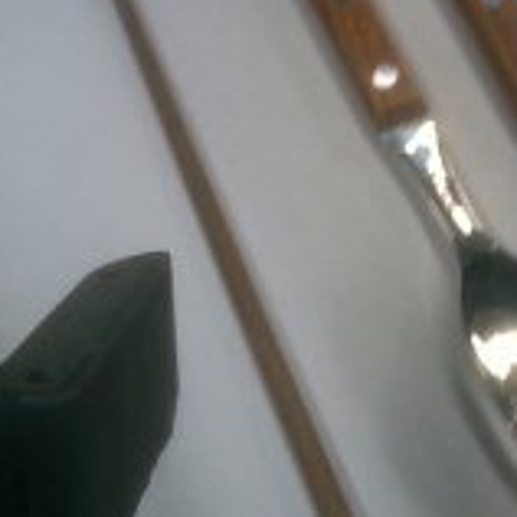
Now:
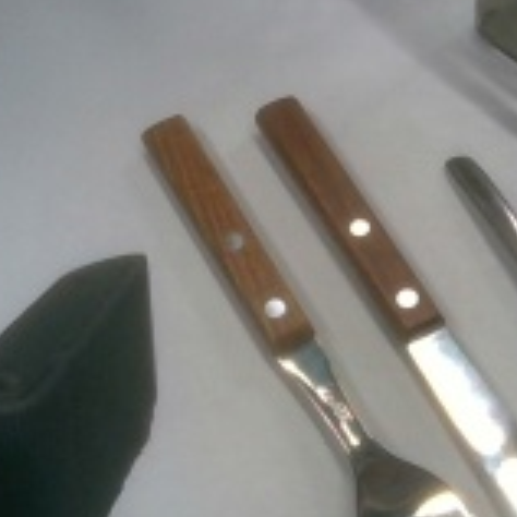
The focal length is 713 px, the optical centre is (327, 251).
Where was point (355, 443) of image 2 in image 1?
[462, 232]
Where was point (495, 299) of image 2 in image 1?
out of view
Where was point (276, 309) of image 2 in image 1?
[384, 79]
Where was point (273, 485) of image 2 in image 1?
[363, 268]
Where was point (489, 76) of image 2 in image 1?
out of view
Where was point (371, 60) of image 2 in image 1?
out of view
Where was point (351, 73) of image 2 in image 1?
out of view
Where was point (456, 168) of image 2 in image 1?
out of view
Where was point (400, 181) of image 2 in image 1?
out of view
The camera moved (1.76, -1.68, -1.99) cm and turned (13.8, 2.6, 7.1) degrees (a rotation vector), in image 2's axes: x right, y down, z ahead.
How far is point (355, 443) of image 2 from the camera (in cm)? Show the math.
Match in image 1: (462, 232)
Lens distortion: small
With the camera's turn undone = (462, 232) rotated by (-13.8, -2.6, -7.1) degrees = (438, 390)
Shift in x = 438 - 355 = 83 px
Pixels from centre = 438 - 327 = 111 px
Depth = (focal length * move right - pixels from centre * move ahead) / shift = (713 * 1.76 - 111 * (-1.99)) / 83 = (1254.88 - (-220.89)) / 83 = 1475.77 / 83 = 17.8 cm
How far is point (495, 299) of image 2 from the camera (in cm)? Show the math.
Match in image 1: out of view, so can't triangulate
Depth by eye: about 20.2 cm
